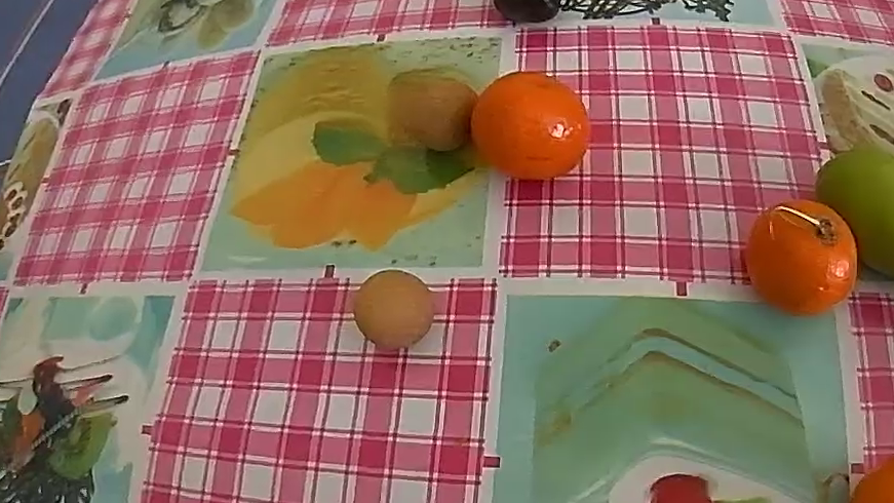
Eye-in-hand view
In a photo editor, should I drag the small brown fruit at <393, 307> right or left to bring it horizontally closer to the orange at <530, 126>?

Right

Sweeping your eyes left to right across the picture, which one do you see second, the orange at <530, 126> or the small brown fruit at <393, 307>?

The orange

